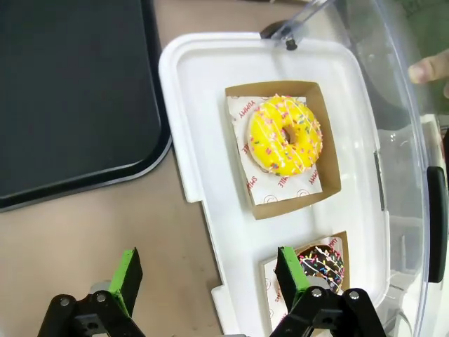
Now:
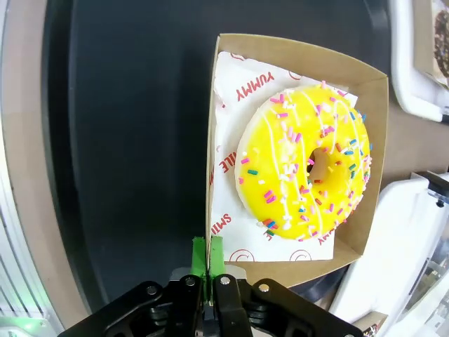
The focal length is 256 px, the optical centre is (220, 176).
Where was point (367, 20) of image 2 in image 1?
out of view
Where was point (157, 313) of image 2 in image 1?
on the gripper
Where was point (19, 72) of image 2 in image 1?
out of view
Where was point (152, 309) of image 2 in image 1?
on the gripper
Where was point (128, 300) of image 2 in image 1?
on the gripper
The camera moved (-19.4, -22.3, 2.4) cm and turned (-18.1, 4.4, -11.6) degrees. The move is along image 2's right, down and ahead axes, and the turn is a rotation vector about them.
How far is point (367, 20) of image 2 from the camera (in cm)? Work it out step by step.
In image 1: out of view, so can't triangulate
Depth by eye ≈ 14.2 cm
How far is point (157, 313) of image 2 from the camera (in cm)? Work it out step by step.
In image 1: it moves with the camera, so can't triangulate
Depth by eye ≈ 8.7 cm
